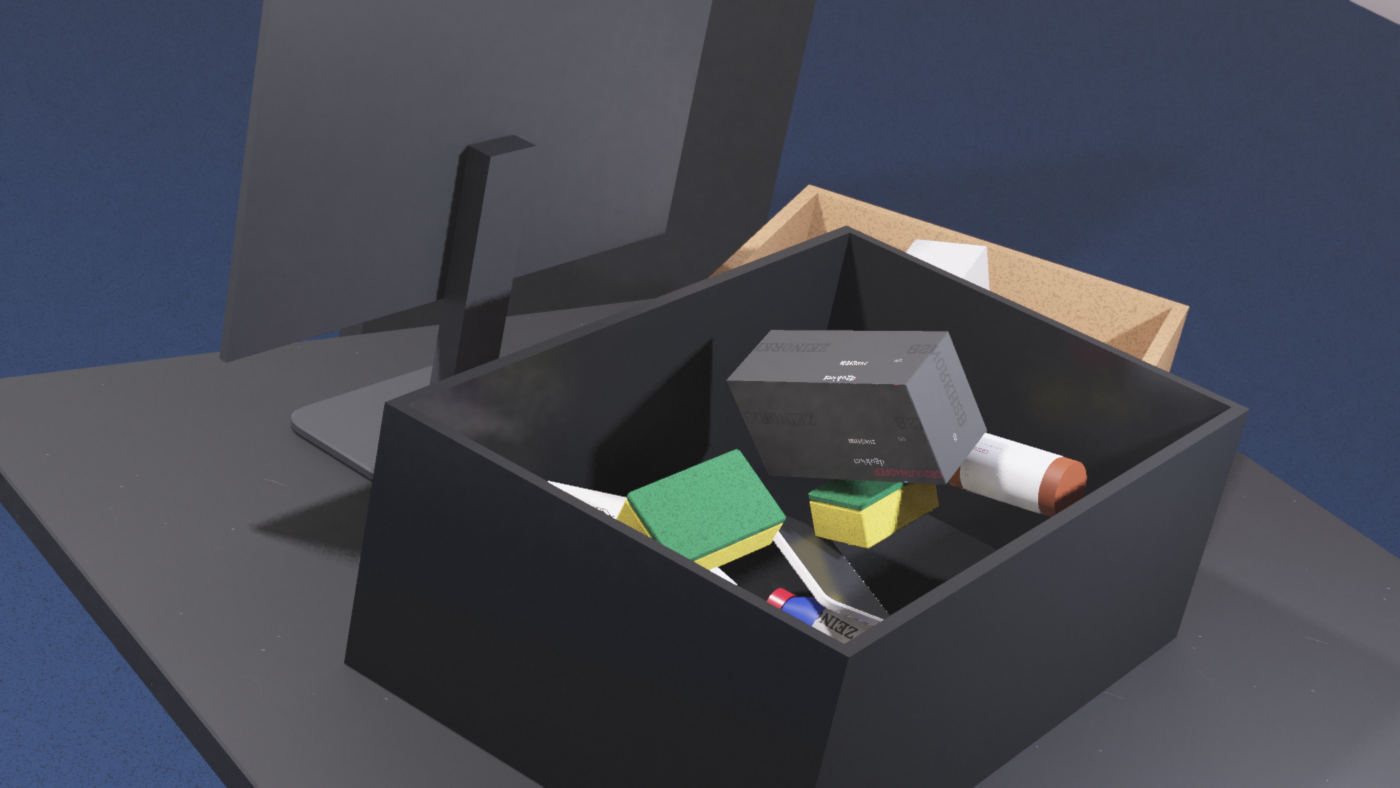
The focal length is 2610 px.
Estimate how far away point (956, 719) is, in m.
1.86
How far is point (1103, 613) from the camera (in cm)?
202.6
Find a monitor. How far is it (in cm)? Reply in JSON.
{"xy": [445, 169], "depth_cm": 212.5}
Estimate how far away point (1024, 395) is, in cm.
222.3
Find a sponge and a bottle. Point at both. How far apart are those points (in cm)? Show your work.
Sponge: pixel (868, 509), depth ~ 207.3 cm
Bottle: pixel (1021, 476), depth ~ 203.7 cm
Gap across the image ~ 12.0 cm
Depth gap = 207.3 - 203.7 = 3.6 cm
Distance = sqrt(gap across the image**2 + depth gap**2) = sqrt(12.0**2 + 3.6**2) = 12.5 cm
